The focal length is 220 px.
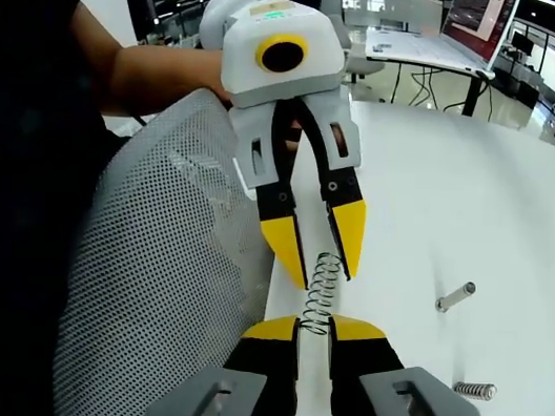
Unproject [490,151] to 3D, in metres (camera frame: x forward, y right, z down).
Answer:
(0.284, 0.423, -0.126)

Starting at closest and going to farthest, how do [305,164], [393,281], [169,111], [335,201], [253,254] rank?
[335,201] → [169,111] → [393,281] → [253,254] → [305,164]

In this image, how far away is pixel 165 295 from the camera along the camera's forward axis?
6.15 inches

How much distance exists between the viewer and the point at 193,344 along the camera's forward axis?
16.1cm

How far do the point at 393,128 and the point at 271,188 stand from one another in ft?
1.11

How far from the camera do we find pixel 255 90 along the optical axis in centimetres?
12.5

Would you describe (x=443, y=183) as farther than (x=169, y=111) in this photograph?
Yes

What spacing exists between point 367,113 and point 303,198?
26.2 centimetres

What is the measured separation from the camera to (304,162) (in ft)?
1.10

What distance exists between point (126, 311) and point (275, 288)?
148 millimetres

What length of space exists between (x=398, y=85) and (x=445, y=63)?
2.59 metres

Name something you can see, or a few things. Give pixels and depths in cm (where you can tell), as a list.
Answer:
- spring (322, 288)
- bare pin (456, 297): 13.2 cm

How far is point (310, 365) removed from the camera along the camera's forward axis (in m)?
0.16

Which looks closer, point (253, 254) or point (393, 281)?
point (393, 281)

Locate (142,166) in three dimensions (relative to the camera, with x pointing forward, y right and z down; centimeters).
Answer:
(15.8, -11.3, -3.5)

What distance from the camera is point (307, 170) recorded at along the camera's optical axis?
32.1 centimetres

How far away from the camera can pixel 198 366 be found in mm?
154

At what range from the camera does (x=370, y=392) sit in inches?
1.60
